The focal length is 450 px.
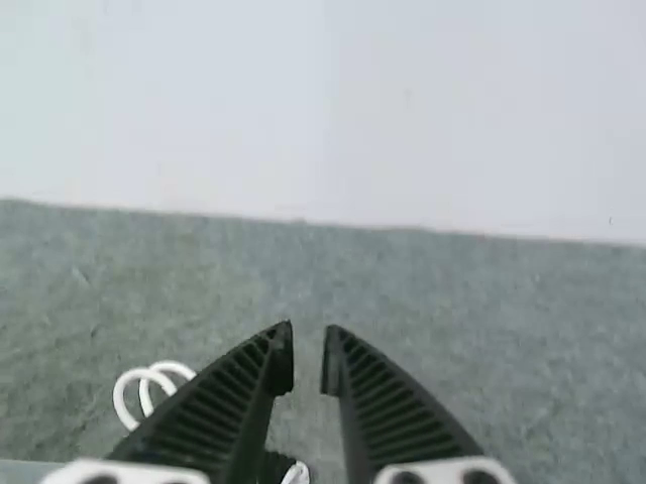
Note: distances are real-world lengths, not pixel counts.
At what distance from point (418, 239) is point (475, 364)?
5.61 inches

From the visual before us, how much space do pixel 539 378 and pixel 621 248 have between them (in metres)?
0.189

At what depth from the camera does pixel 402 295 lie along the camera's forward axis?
359 millimetres

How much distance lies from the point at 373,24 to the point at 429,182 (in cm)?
14.7

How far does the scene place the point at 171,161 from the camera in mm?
449

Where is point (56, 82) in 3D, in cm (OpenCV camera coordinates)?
(-24.8, -14.4, 40.9)

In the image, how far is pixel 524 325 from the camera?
0.338 meters

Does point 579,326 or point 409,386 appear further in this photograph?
point 579,326

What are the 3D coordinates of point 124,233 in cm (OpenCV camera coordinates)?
(-19.8, -0.9, 43.6)

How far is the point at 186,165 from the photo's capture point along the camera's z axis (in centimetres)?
45.0

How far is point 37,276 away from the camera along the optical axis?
38.3 centimetres

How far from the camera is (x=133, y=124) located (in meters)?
0.431

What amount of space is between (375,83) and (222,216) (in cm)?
19.8

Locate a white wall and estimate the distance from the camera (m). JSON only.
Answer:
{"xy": [323, 101], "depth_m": 0.412}

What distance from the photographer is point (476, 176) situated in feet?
1.395

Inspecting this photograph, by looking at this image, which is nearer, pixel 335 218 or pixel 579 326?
pixel 579 326

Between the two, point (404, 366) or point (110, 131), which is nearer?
point (404, 366)

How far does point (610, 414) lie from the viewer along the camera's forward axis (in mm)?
282
